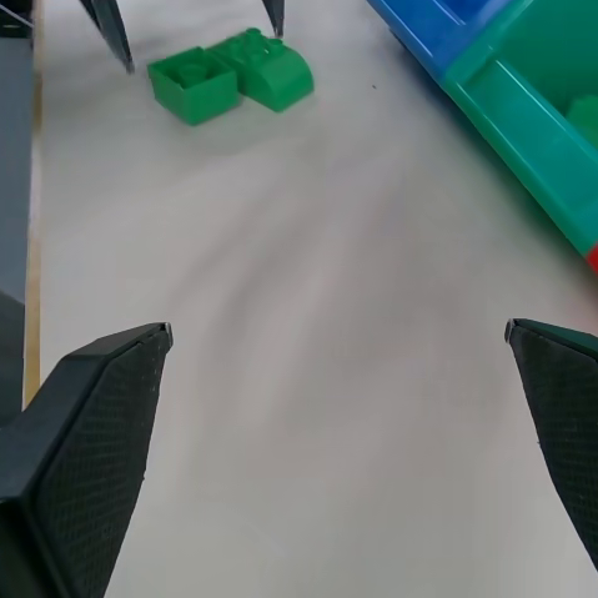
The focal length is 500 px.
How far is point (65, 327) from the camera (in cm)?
17.7
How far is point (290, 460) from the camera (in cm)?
15.2
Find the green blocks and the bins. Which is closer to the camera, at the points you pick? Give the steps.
Green blocks: at (226, 75), depth ≈ 24.3 cm
Bins: at (576, 149), depth ≈ 18.9 cm
Comparison: 18.9 < 24.3
Closer to the camera: bins
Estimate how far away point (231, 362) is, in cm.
17.2
